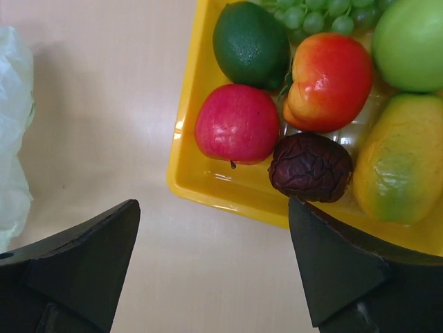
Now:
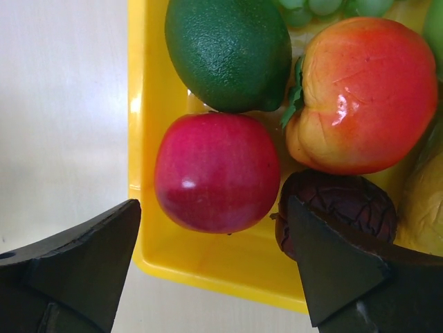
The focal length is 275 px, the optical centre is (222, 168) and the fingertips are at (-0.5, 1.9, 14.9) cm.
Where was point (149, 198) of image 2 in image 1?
[187, 141]
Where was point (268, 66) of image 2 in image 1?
[272, 57]
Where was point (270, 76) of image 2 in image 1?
[274, 64]
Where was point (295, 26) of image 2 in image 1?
[295, 42]
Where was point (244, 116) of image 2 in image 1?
[255, 88]
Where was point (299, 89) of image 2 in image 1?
[290, 73]
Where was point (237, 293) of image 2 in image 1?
[236, 209]
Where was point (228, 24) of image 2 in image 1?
[251, 29]
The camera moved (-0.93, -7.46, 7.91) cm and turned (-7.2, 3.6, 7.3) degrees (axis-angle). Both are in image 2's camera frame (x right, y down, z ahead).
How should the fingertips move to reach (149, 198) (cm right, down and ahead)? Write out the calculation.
Match in image 1: (187, 141)
Lens distortion: small
Without the rotation = (187, 141) rotated by (7.2, -3.6, -7.3) degrees = (163, 111)
Shift in y = 111 − 198 = -87 px
Pixels from centre = 111 − 168 = -57 px
Depth = (focal length × move down − pixels from centre × move ahead) ÷ shift = (275 × (-7.46) − (-57) × 7.91) ÷ (-87) = (-2051.5 − (-450.87)) ÷ (-87) = -1600.63 ÷ (-87) = 18.4 cm
Right of the camera = (x − centre x) × depth ÷ focal length = (149 − 222) × 18.4 ÷ 275 = -4.9 cm
Down from the camera = (y − centre y) × depth ÷ focal length = (198 − 168) × 18.4 ÷ 275 = 2.0 cm
Offset = (right, down, depth) − fingertips = (-4.9, 2.0, 18.4) − (-0.5, 1.9, 14.9) = (-4.4, 0.1, 3.5) cm
Would the fingertips close on that exact spot? no
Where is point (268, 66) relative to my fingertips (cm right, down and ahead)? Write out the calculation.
Match in image 1: (272, 57)
Lens distortion: small
Without the rotation = (272, 57) rotated by (7.2, -3.6, -7.3) degrees = (239, 11)
Shift in y = 11 − 66 = -55 px
Pixels from centre = 11 − 168 = -157 px
Depth = (focal length × move down − pixels from centre × move ahead) ÷ shift = (275 × (-7.46) − (-157) × 7.91) ÷ (-55) = (-2051.5 − (-1241.87)) ÷ (-55) = -809.63 ÷ (-55) = 14.7 cm
Right of the camera = (x − centre x) × depth ÷ focal length = (268 − 222) × 14.7 ÷ 275 = 2.5 cm
Down from the camera = (y − centre y) × depth ÷ focal length = (66 − 168) × 14.7 ÷ 275 = -5.5 cm
Offset = (right, down, depth) − fingertips = (2.5, -5.5, 14.7) − (-0.5, 1.9, 14.9) = (3.0, -7.4, -0.2) cm
Would the fingertips close on that exact spot? no
